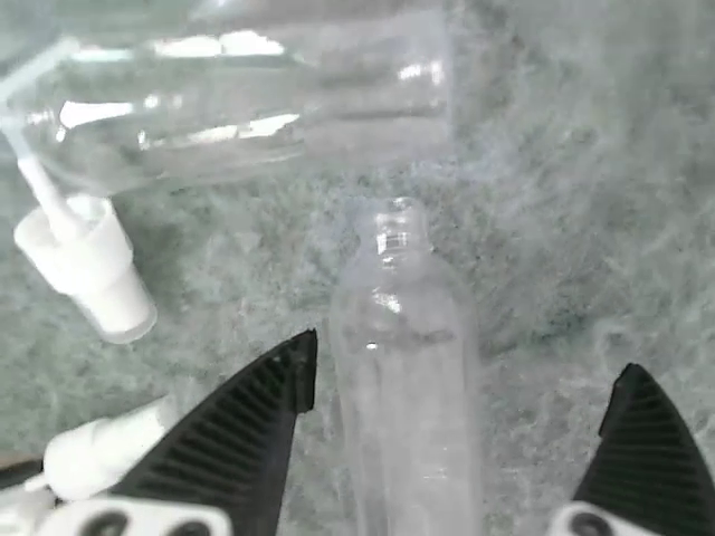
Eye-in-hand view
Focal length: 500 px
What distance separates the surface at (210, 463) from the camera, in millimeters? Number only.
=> 88
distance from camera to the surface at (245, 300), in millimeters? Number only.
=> 164
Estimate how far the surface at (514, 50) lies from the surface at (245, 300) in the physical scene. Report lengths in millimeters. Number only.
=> 112
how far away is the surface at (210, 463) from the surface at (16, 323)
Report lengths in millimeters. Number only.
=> 114
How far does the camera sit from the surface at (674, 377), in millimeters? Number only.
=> 181
